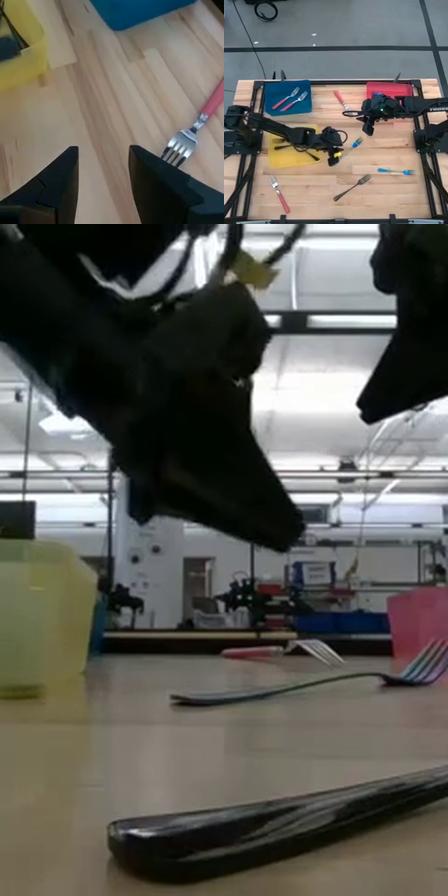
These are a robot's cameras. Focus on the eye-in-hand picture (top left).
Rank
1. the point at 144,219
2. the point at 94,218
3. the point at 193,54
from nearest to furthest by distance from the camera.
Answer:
the point at 144,219
the point at 94,218
the point at 193,54

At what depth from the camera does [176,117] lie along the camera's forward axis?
33.2cm

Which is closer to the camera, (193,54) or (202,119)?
(202,119)

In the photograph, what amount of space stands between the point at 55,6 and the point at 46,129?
229mm

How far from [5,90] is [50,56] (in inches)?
3.30

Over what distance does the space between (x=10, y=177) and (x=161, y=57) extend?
267mm

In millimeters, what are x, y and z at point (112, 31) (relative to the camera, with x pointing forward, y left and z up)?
(395, 0, 127)

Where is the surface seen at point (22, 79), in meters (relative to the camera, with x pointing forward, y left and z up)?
(0.340, 0.127, 0.047)

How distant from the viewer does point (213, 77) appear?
14.31 inches

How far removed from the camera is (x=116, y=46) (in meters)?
0.381

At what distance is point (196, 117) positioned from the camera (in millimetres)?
334

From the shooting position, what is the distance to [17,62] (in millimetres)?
306

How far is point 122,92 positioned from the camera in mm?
344

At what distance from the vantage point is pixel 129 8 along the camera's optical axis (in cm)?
36.0

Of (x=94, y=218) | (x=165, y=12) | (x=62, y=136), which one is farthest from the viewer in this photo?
(x=165, y=12)

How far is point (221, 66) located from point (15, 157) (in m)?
0.310

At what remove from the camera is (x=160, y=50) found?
382 millimetres

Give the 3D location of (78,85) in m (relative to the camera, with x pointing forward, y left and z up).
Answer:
(0.345, 0.048, 0.036)

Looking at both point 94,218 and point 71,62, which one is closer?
point 94,218

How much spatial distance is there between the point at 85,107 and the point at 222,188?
0.616 feet

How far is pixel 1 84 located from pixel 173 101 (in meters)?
0.235

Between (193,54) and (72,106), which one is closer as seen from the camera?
(72,106)

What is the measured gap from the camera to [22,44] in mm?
371
